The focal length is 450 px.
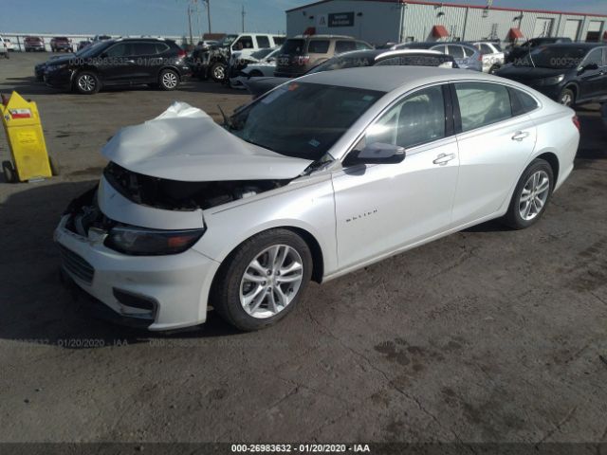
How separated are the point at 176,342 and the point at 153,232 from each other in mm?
800

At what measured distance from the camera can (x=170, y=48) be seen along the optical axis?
53.0ft

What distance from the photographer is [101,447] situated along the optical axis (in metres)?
2.16

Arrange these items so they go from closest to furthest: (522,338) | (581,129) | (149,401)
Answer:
1. (149,401)
2. (522,338)
3. (581,129)

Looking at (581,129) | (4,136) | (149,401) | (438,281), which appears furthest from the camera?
(581,129)

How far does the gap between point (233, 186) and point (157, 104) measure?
37.8 ft

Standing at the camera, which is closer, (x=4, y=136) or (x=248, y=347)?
(x=248, y=347)

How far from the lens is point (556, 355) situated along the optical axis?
2.81 metres

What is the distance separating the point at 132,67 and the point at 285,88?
13122 millimetres

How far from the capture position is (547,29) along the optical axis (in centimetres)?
4203

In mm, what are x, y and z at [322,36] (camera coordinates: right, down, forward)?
(670, -6582, 15453)

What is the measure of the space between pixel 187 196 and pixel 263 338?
1.07m

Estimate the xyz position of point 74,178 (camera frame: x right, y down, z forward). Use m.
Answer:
(-3.11, -0.66, 6.09)

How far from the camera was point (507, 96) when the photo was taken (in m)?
4.19

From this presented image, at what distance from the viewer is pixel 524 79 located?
428 inches

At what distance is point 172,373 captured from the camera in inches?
104

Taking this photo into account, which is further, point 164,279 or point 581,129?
point 581,129

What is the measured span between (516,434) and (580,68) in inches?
441

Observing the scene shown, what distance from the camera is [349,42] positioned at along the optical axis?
15.5 metres

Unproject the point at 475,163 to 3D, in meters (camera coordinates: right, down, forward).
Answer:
(1.44, -0.54, 3.75)

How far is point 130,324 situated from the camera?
2648mm

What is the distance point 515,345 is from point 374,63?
25.9ft

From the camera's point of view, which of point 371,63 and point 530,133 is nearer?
point 530,133
